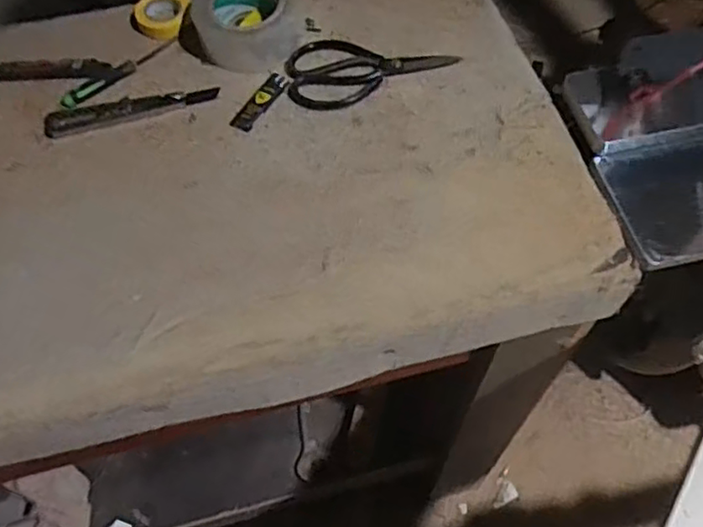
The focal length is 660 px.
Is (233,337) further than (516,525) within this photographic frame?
No

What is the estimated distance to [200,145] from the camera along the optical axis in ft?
2.26

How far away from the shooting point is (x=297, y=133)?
2.307 ft

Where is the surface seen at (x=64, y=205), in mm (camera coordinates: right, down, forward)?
(-279, -57, 646)

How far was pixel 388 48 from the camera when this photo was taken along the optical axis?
776 millimetres

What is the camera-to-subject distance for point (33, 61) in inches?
28.61

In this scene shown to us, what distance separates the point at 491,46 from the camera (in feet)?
2.52

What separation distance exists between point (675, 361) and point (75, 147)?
129.1cm

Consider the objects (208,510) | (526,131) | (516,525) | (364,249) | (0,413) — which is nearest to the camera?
(0,413)

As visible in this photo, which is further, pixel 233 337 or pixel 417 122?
pixel 417 122

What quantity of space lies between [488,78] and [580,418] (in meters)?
0.99

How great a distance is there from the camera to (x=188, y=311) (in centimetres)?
59.8

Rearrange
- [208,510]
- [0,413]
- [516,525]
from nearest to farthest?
[0,413] → [208,510] → [516,525]

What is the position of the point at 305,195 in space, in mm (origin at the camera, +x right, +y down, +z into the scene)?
(-45, -67, 657)

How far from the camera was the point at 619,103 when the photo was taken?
1.07 m

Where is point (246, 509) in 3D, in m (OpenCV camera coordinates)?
(-0.176, 0.411, 1.110)

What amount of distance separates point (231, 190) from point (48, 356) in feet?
0.75

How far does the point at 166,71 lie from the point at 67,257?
0.25 metres

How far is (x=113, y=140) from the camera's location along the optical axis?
2.258ft

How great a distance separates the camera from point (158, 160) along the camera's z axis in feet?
2.23

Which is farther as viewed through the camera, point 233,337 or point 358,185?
point 358,185

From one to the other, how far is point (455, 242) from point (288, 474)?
0.68 meters

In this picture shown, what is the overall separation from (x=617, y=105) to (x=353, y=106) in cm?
56.0
